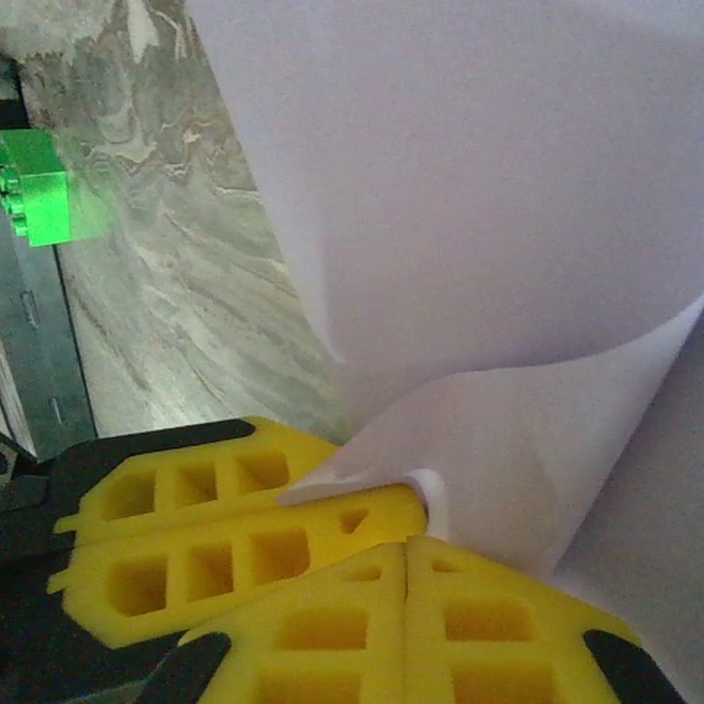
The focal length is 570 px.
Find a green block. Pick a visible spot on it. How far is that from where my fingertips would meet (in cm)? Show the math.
Where the fingertips would meet: at (405, 569), depth ≈ 9.3 cm
Green block: at (31, 172), depth ≈ 26.6 cm
Ahead = object depth - fingertip depth = 26.6 - 9.3 = 17.3 cm
Right of the fingertips ≈ -17.4 cm
Down from the fingertips ≈ -12.0 cm
Straight-line distance = √(ahead² + right² + down²) = √(17.3² + (-17.4)² + (-12.0)²) = 27.3 cm
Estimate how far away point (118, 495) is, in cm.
11.0
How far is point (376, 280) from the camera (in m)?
0.111
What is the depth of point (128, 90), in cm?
18.2
